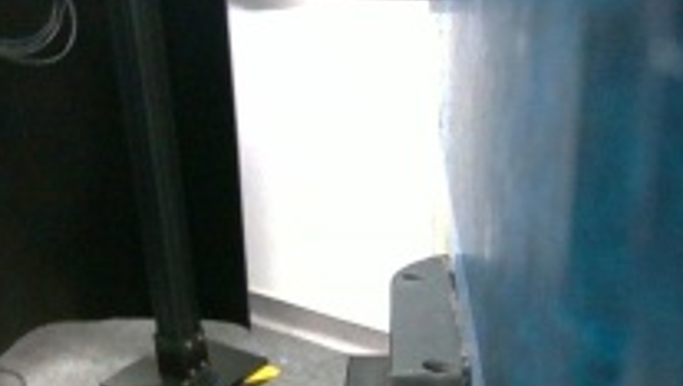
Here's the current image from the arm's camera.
[request] What is the depth value of the surface at column 37, row 103 (meters)?
[reply] 1.64
[request] Tell me how far it is between the surface at column 196, row 212 and the surface at column 400, row 153. Measure in meters.
[reply] 0.49
[request] Need depth of the surface at column 196, row 212 from the camera. Measure in meters.
[reply] 1.71
[request] What's the depth to the surface at column 14, row 212 (meters)?
[reply] 1.68
